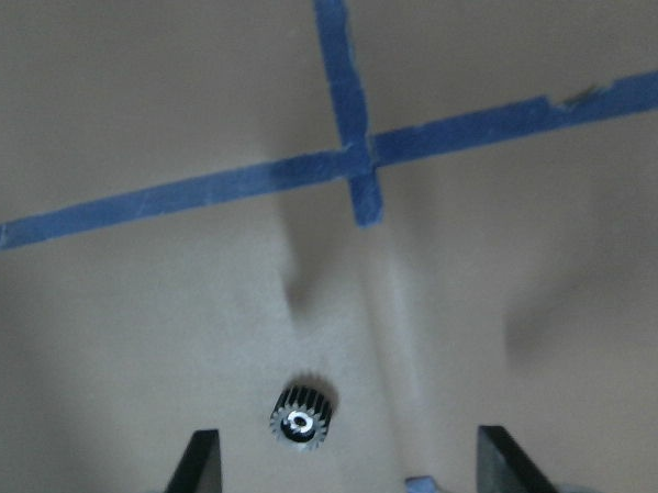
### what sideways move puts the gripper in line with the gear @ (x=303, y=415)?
Left: 14 millimetres

